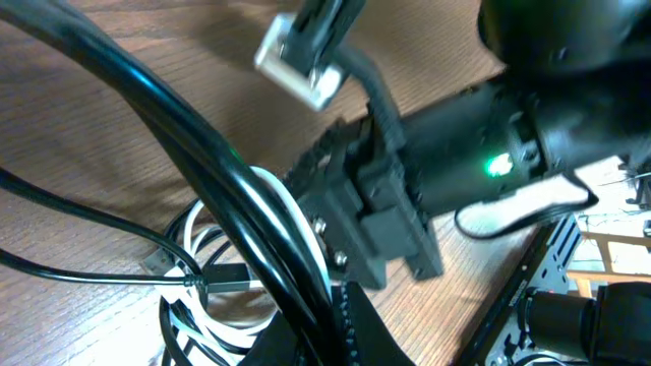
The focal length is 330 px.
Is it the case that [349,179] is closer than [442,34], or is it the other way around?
[349,179]

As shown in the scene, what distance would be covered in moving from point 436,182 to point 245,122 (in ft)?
0.531

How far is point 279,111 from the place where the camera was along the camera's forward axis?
269mm

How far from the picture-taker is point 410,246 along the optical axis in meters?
0.137

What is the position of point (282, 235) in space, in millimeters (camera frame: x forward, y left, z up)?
(71, 10, -11)

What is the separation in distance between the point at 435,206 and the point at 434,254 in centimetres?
2.1

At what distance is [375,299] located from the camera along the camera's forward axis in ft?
0.979

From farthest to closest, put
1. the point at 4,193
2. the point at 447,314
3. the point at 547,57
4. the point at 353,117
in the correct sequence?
the point at 447,314 → the point at 353,117 → the point at 4,193 → the point at 547,57

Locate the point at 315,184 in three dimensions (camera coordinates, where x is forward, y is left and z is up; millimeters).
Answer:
(139, 5, 0)

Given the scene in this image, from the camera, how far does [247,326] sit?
9.10 inches

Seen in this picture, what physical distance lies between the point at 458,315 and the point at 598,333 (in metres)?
0.122

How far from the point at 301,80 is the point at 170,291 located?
0.145 metres

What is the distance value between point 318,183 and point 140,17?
0.606 ft

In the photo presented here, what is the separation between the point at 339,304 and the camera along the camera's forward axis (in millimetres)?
78

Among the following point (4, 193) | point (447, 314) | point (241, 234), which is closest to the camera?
point (241, 234)

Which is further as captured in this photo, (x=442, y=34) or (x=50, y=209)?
(x=442, y=34)

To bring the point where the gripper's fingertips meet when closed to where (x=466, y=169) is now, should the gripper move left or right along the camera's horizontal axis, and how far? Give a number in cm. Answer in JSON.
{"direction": "right", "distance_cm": 5.9}

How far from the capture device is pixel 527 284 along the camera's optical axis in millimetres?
392

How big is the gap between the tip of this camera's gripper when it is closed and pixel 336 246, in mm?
51

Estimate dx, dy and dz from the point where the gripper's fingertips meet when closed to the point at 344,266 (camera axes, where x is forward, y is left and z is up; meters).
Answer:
(0.058, -0.009, -0.005)

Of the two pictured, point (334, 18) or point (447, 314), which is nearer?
point (334, 18)

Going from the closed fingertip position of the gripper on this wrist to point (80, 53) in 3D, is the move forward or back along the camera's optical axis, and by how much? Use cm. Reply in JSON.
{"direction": "back", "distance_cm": 3.7}

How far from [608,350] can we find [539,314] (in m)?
0.068

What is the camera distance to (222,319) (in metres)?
0.224

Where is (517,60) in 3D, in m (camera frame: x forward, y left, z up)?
(0.114, -0.066, 0.043)

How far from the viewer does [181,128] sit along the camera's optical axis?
64 mm

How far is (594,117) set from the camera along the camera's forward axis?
4.74 inches
